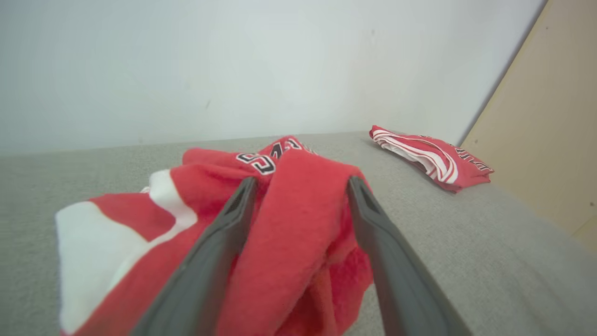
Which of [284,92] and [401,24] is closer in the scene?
[284,92]

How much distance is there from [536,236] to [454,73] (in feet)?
2.37

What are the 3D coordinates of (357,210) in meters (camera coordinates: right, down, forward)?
(0.025, 0.014, 0.095)

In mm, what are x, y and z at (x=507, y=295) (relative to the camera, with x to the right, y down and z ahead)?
(208, 116, 213)

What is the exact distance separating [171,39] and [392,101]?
631 mm

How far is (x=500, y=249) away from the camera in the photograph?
0.867 ft

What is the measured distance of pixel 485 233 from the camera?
0.28 m

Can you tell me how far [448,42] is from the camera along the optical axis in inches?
27.65

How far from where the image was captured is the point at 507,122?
1.04m

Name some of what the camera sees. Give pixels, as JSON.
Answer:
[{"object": "garment", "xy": [288, 224]}]

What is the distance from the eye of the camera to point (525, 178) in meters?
1.01

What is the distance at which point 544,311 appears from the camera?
20.9cm

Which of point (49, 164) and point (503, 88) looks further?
point (503, 88)

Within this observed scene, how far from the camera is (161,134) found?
438 millimetres

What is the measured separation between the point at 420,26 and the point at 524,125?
80.6cm

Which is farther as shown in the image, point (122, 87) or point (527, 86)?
point (527, 86)

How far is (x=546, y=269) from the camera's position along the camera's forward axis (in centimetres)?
25.9

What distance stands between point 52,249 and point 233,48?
1.327ft
